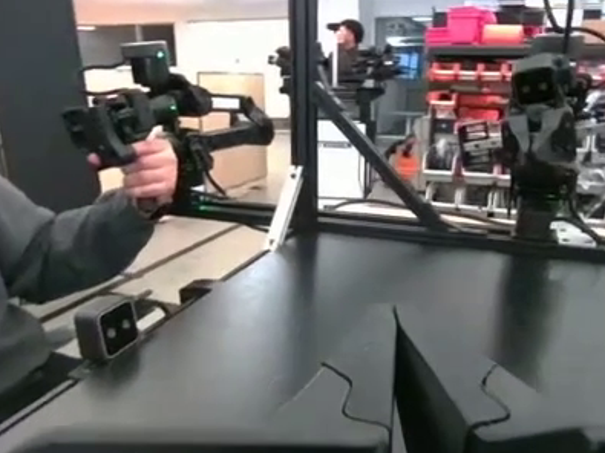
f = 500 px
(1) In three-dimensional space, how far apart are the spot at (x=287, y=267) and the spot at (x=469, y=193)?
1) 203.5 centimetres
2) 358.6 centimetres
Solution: 1
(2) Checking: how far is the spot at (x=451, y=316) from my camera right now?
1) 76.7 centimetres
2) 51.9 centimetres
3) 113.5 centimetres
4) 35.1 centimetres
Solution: 2
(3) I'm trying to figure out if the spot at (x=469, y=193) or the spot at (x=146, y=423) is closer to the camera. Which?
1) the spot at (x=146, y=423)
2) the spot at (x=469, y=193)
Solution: 1
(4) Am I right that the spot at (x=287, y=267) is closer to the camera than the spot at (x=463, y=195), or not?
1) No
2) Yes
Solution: 2
